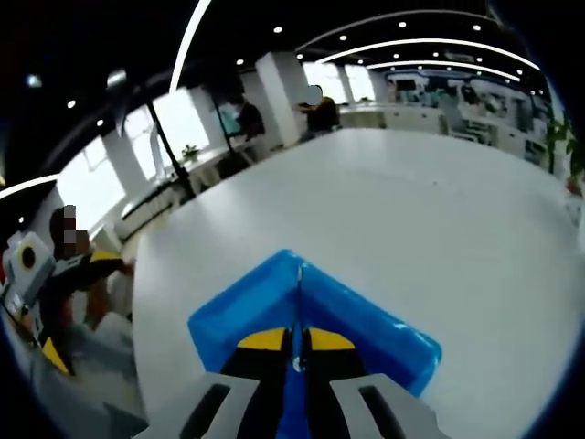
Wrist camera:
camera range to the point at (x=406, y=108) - 1.73m
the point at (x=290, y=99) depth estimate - 2.82m
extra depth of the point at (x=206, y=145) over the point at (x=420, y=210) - 3.03m
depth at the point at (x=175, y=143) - 2.92m
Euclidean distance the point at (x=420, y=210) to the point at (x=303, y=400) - 0.30m
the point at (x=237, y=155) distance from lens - 1.84m
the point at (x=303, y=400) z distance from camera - 0.11m
